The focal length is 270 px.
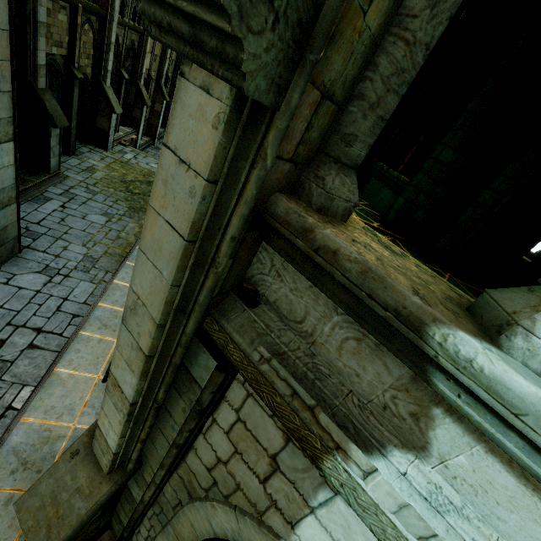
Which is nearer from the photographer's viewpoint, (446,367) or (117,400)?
(446,367)

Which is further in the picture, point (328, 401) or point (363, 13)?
point (328, 401)

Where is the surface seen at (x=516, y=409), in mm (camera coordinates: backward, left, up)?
(-1042, -946, -536)

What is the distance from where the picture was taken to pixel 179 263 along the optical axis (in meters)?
1.51

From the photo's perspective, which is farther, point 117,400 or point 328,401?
point 117,400

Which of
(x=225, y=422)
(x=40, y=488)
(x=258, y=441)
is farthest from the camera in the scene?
(x=40, y=488)

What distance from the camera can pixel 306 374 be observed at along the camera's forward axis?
1704 millimetres

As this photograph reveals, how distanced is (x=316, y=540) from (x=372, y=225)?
167 inches

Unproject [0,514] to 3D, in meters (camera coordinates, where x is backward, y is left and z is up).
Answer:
(-4.33, 4.32, -3.90)

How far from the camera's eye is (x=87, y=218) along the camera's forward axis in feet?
37.0

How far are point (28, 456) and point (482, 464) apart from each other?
7.04m

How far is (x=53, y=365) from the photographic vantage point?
6.49m

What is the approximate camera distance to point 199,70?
1153 millimetres

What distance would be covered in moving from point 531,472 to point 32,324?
944cm

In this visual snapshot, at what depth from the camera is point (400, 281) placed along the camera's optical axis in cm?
130

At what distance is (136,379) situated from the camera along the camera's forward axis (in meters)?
2.10

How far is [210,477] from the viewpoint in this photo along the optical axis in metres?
2.38

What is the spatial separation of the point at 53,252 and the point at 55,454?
6.62 m

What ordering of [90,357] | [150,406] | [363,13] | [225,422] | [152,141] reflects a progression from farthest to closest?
[152,141] > [90,357] > [150,406] > [225,422] > [363,13]

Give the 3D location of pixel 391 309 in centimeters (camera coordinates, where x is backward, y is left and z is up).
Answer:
(-125, -56, -18)

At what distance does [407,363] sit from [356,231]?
2.60 ft

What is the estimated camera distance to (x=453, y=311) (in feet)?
4.29

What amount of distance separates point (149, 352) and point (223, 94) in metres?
1.68
